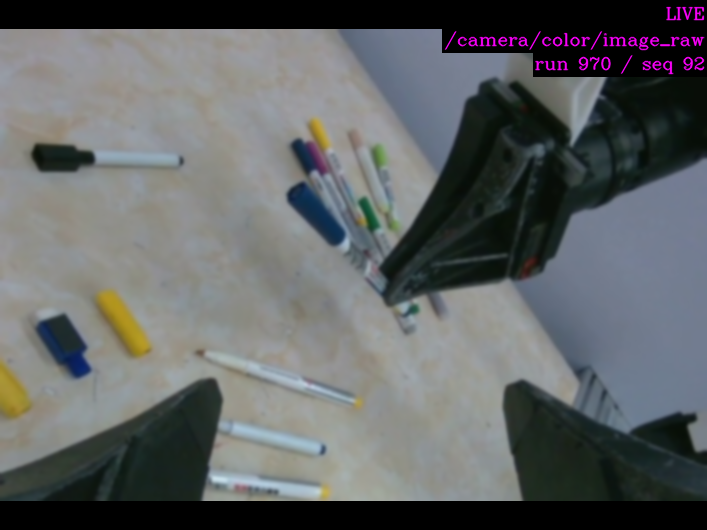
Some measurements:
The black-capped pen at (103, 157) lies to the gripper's left.
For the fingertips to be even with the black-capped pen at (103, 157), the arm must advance 213 mm.
